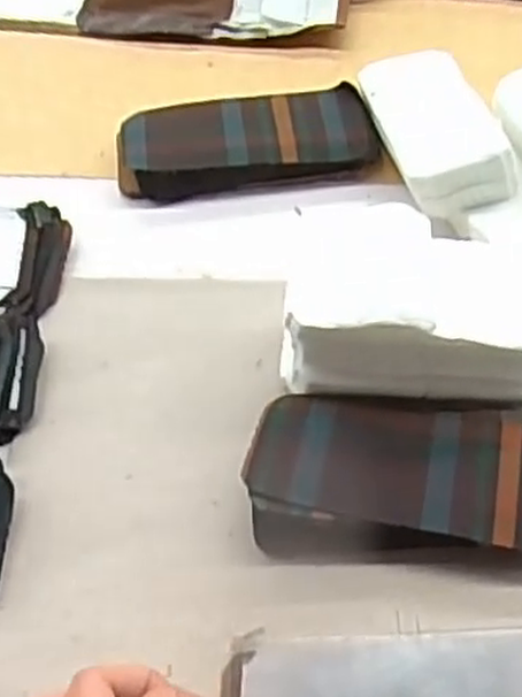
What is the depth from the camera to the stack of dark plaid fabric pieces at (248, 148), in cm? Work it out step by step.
Opposite edges: (118, 165), (373, 122)
Physical span across the line of sight ≈ 18.2 cm
Apparent span = √((373 - 118)² + (165 - 122)²) = 259 px
Focal length ≈ 860 px
Depth = focal length × physical span / apparent span = 860 × 18.2 / 259 = 60.4 cm
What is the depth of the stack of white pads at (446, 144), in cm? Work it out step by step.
Opposite edges: (399, 55), (476, 207)
Physical span across the line of sight ≈ 11.8 cm
Apparent span = √((476 - 399)² + (207 - 55)²) = 170 px
Depth = focal length × physical span / apparent span = 860 × 11.8 / 170 = 59.7 cm
